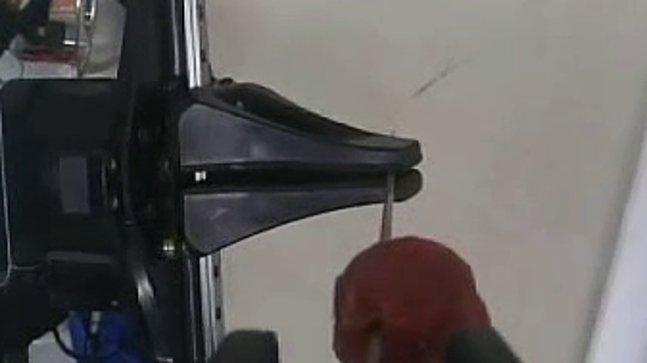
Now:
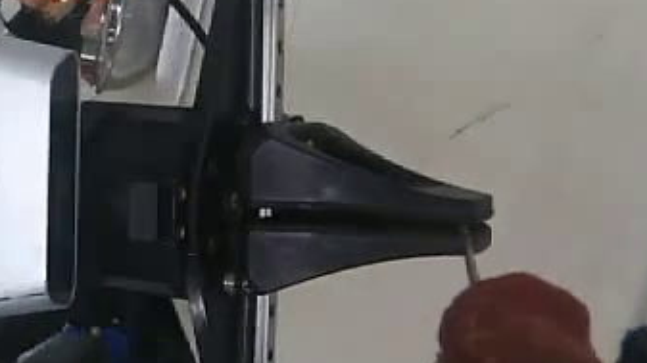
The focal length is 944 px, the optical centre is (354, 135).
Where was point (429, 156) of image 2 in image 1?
[398, 118]
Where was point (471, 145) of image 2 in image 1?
[436, 103]
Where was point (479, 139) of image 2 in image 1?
[443, 97]
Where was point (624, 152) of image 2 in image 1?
[580, 99]
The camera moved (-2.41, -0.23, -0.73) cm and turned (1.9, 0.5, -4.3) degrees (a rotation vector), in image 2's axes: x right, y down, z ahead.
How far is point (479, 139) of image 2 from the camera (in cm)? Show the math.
In image 1: (443, 97)
Lens distortion: small
Corrected for the turn = (443, 97) rotated by (-1.9, -0.5, 4.3) degrees = (436, 135)
Disparity in x = 436 - 479 = -43 px
Pixels from centre = 436 - 354 = 82 px
Depth = (focal length · move right - pixels from centre · move ahead) / disparity = (944 · (-2.41) - 82 · (-0.73)) / (-43) = (-2275.04 - (-59.86)) / (-43) = -2215.18 / (-43) = 51.5 cm
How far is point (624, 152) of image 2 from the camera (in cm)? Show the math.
In image 1: (580, 99)
Lens distortion: small
Corrected for the turn = (580, 99) rotated by (-1.9, -0.5, 4.3) degrees = (572, 147)
Disparity in x = 572 - 624 = -52 px
Pixels from centre = 572 - 354 = 218 px
Depth = (focal length · move right - pixels from centre · move ahead) / disparity = (944 · (-2.41) - 218 · (-0.73)) / (-52) = (-2275.04 - (-159.14)) / (-52) = -2115.9 / (-52) = 40.7 cm
